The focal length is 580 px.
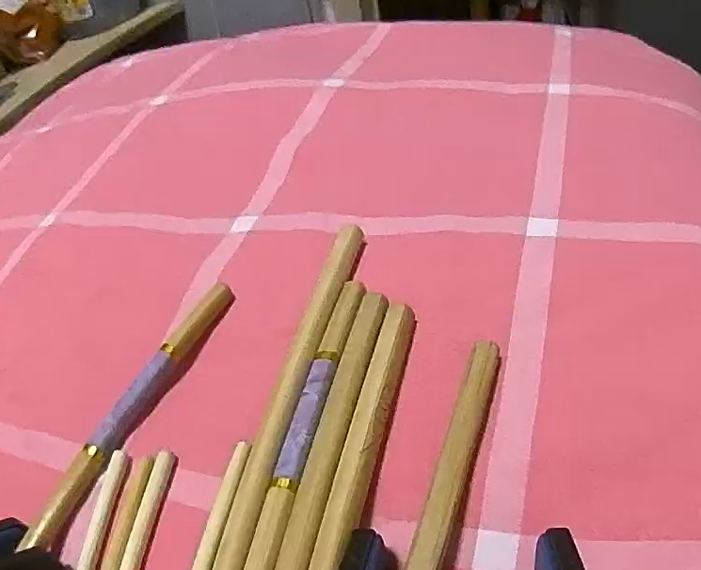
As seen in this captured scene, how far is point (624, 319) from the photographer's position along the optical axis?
149 millimetres

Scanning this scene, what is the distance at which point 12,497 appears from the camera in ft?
0.485

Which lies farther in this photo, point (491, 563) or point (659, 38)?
point (659, 38)

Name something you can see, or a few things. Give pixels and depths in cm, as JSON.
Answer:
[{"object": "plain chopstick", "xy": [458, 438], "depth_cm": 12.9}]

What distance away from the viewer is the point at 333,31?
1.160ft

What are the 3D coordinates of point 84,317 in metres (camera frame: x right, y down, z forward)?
(-0.099, 0.008, 0.199)

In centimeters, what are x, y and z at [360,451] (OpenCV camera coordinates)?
(0.2, 3.8, 13.1)

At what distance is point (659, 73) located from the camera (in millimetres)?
269

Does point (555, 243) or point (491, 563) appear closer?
point (491, 563)

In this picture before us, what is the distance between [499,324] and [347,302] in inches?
1.73

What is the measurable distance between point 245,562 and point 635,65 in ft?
0.983

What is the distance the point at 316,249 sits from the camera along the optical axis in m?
0.196

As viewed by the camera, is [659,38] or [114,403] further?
[659,38]

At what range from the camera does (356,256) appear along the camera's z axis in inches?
7.42

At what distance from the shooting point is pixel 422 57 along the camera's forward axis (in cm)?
29.6

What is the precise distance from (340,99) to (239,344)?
0.487 feet

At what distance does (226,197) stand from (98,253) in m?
0.058

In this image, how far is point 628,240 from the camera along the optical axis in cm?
17.1
